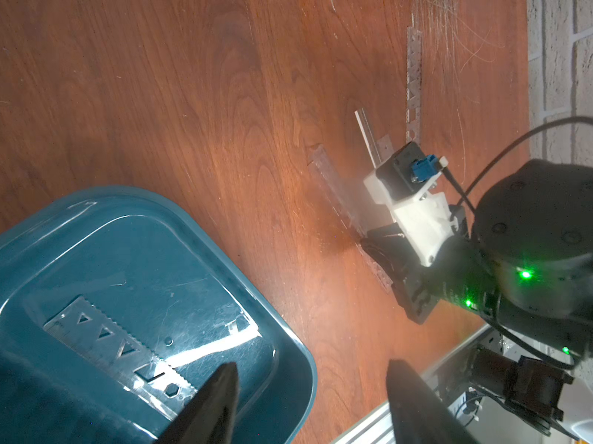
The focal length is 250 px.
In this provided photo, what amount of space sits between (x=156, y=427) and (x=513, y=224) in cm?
32.2

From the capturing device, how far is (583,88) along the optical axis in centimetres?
44.0

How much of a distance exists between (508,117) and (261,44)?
0.492 m

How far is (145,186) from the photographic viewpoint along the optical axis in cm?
22.5

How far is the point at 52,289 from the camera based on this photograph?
0.201 meters

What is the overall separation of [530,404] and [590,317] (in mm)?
314

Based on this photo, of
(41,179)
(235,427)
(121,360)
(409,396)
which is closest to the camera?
(409,396)

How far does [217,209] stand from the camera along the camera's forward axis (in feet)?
0.821

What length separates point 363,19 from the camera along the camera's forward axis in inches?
12.15

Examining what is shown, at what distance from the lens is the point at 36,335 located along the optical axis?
0.198 m

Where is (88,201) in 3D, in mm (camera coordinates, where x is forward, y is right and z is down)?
(159, -123, -11)

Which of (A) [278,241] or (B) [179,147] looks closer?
(B) [179,147]

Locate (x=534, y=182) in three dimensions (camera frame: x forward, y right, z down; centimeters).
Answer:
(13.5, 13.9, -2.1)

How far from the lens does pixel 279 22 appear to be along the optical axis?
0.874ft

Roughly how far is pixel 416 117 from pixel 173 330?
0.391 metres

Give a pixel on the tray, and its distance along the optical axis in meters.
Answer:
[119, 246], 0.216 meters

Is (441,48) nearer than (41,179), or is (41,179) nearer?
(41,179)

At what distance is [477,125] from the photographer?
42.0cm
